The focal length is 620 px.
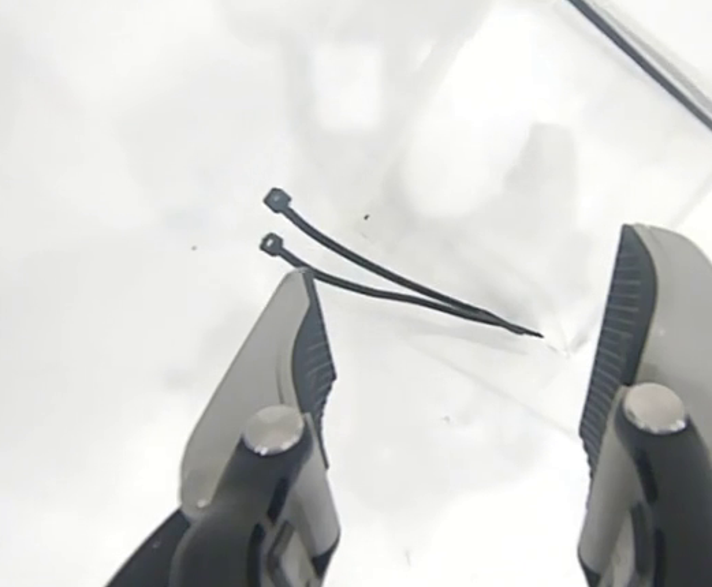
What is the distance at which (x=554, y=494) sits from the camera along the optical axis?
0.719 feet

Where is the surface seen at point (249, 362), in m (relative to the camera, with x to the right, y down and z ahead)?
(-0.016, 0.011, 0.106)

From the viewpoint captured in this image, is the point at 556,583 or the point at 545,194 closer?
the point at 545,194

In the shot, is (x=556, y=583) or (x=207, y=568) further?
(x=556, y=583)

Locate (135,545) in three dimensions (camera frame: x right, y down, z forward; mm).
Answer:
(-79, 95, 253)

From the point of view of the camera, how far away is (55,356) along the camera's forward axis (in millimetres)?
222

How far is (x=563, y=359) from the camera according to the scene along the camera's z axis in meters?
0.195

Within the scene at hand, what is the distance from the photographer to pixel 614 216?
17.3 centimetres

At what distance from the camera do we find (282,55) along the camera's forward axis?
0.170m

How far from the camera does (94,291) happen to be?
8.24 inches

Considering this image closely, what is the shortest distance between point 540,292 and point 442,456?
0.072 metres

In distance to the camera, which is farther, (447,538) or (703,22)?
(447,538)

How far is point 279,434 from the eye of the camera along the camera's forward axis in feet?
0.297

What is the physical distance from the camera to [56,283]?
0.210 metres

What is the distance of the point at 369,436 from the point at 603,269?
9.9cm

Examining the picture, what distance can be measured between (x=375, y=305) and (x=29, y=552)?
171 millimetres

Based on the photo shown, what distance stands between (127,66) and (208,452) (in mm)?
127
